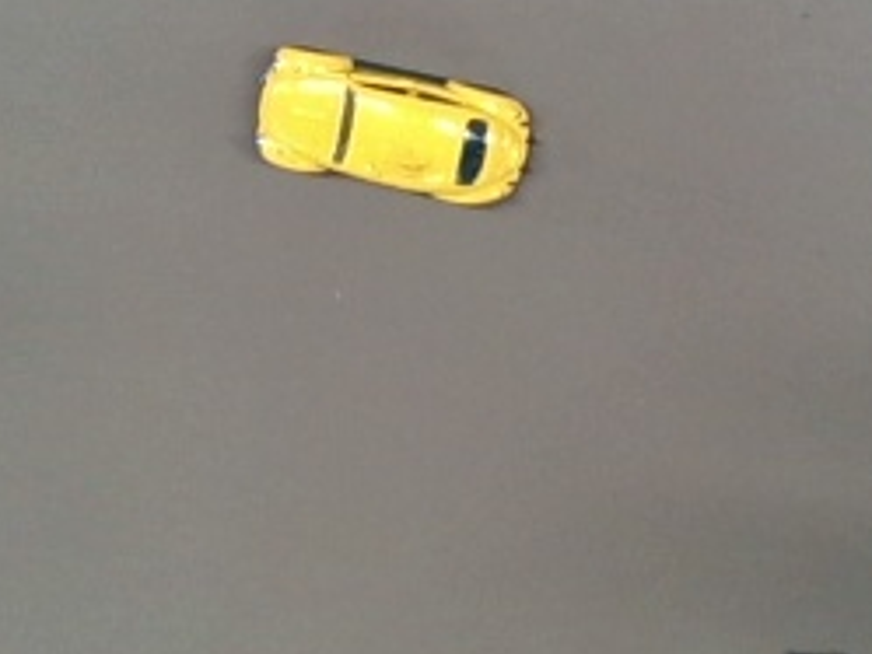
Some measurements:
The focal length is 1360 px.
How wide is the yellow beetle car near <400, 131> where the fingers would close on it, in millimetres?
I'd say 44 millimetres.
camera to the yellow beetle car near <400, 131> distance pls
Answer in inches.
It's 20.1 inches away.
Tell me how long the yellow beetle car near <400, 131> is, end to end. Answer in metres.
That's around 0.105 metres.
